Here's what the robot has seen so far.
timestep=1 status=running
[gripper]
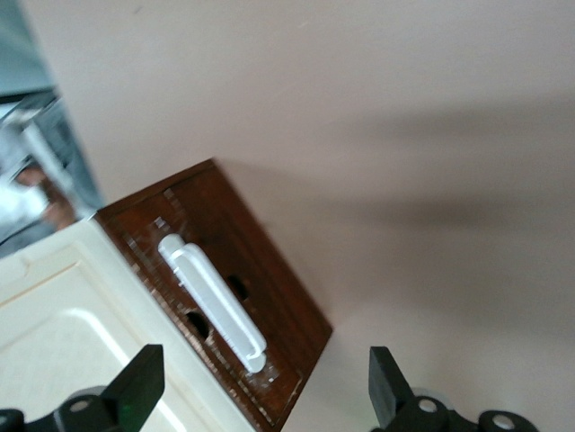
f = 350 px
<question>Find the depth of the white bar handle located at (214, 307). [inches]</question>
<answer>Roughly 17.0 inches</answer>
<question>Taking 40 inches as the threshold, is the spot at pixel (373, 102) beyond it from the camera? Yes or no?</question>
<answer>No</answer>
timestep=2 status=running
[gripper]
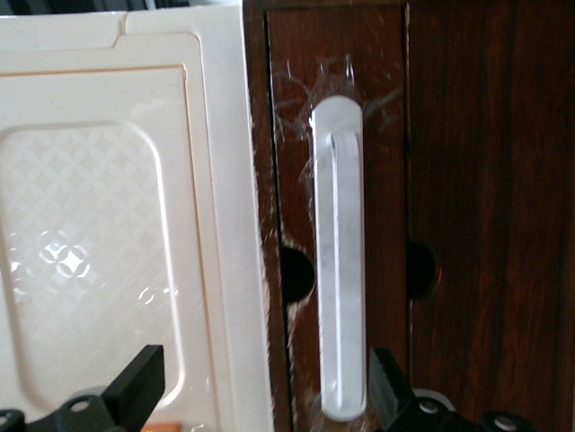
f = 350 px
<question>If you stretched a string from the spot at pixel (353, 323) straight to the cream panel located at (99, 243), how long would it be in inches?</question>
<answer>Roughly 7.1 inches</answer>
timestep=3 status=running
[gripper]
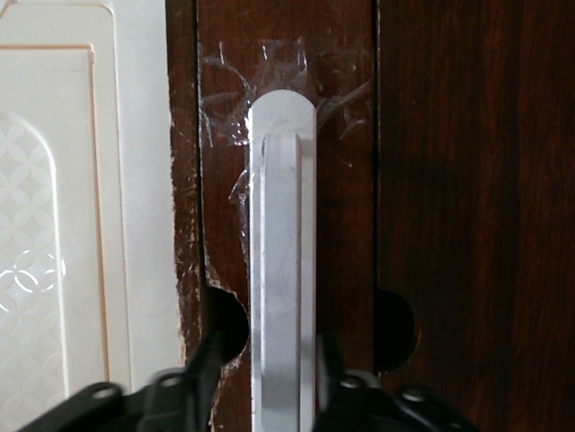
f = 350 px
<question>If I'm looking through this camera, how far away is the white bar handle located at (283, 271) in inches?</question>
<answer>Roughly 5.6 inches</answer>
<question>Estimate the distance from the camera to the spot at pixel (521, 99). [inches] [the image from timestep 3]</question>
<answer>Roughly 6.1 inches</answer>
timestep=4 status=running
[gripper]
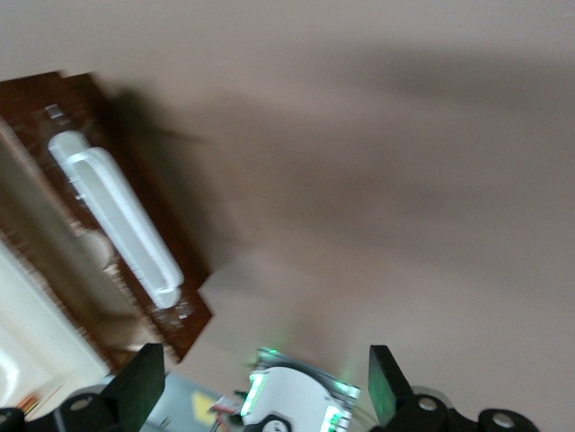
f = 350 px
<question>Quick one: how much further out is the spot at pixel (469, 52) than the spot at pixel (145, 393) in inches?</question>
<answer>Roughly 6.5 inches</answer>
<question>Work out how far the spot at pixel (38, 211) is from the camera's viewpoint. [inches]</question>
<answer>Roughly 15.5 inches</answer>
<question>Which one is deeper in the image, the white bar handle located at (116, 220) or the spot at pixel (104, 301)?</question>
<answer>The spot at pixel (104, 301)</answer>
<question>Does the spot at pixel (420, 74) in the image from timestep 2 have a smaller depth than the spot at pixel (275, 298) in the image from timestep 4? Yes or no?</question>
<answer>Yes</answer>
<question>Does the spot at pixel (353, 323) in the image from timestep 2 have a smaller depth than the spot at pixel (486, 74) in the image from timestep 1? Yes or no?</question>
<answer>Yes</answer>
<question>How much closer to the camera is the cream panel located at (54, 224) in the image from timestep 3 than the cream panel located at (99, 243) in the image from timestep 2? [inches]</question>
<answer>2.4 inches</answer>
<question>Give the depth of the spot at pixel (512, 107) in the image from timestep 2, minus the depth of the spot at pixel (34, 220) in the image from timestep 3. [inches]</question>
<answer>1.3 inches</answer>
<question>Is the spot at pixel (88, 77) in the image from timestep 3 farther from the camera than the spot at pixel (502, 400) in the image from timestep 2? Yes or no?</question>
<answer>No</answer>
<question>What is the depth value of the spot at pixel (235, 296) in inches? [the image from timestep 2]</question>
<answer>Roughly 9.5 inches</answer>
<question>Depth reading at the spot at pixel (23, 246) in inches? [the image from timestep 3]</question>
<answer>Roughly 7.1 inches</answer>
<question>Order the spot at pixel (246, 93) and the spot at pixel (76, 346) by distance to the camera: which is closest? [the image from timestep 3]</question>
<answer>The spot at pixel (246, 93)</answer>
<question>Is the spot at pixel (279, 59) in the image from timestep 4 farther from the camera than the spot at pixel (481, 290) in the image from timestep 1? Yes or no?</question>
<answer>No</answer>
